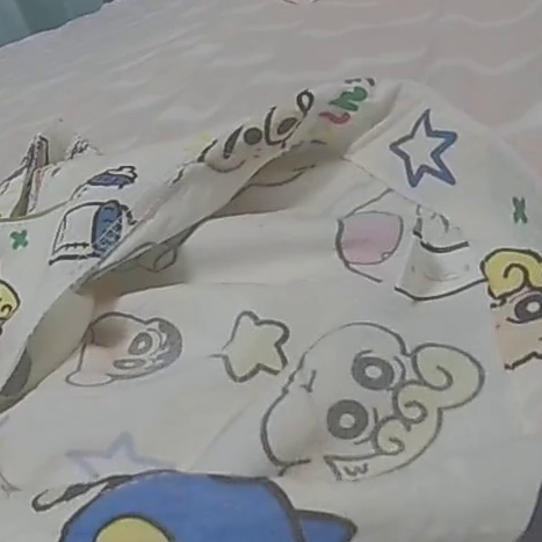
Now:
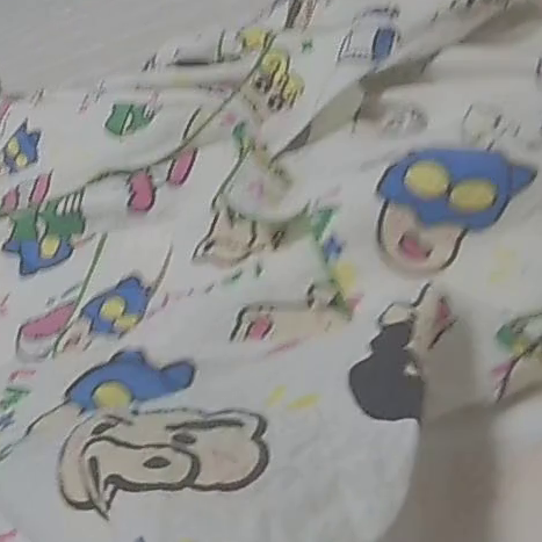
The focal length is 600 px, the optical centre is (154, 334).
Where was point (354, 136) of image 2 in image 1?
[74, 382]
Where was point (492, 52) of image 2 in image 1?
[270, 220]
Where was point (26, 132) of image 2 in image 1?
out of view
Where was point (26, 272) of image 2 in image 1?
out of view
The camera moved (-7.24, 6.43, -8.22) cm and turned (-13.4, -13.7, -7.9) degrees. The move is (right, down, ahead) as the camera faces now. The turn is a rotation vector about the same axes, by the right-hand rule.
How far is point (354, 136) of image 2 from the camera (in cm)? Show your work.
Same point in image 1: (74, 382)
Lens distortion: too large to triangulate
Estimated depth ≈ 26.2 cm
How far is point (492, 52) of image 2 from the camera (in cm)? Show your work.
Same point in image 1: (270, 220)
Lens distortion: too large to triangulate
Estimated depth ≈ 25.4 cm
